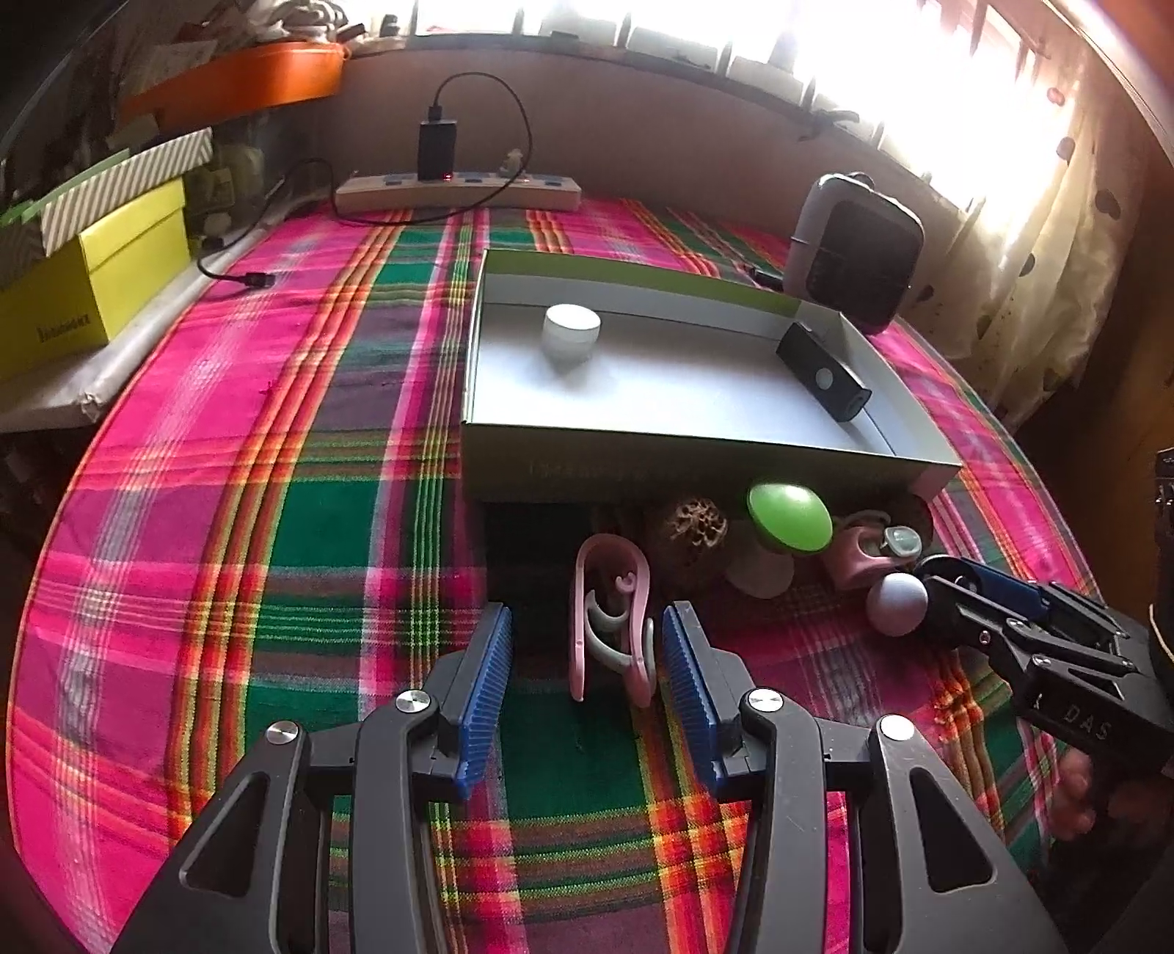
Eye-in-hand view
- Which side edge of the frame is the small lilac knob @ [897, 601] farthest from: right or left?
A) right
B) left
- B) left
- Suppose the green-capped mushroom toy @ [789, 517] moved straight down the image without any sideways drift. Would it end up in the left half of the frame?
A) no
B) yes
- A) no
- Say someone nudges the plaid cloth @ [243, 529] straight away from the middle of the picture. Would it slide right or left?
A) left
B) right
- A) left
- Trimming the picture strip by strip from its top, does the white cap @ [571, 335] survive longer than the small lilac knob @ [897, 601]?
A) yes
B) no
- B) no
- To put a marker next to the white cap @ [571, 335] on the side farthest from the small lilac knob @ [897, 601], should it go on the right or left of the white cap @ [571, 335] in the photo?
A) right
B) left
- B) left
